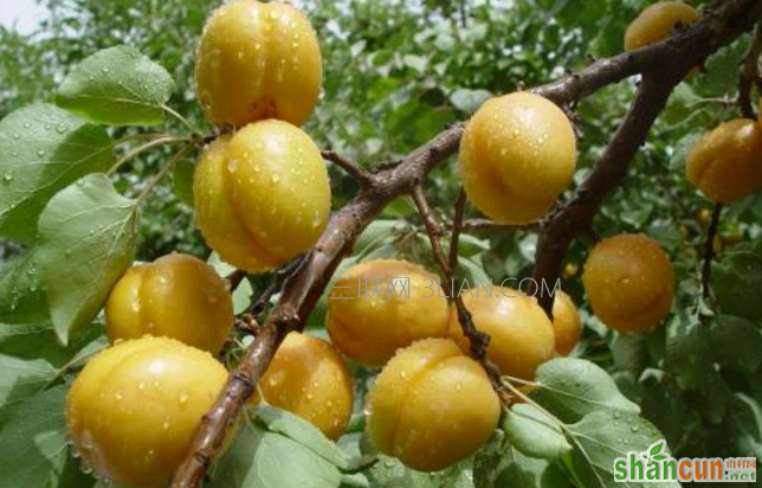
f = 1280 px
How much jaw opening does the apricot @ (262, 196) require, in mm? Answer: roughly 45 millimetres
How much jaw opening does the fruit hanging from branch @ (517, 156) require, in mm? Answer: roughly 41 millimetres
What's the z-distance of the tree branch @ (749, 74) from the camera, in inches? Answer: roughly 24.8 inches
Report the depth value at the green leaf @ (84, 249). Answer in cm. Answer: roughly 42.8 centimetres
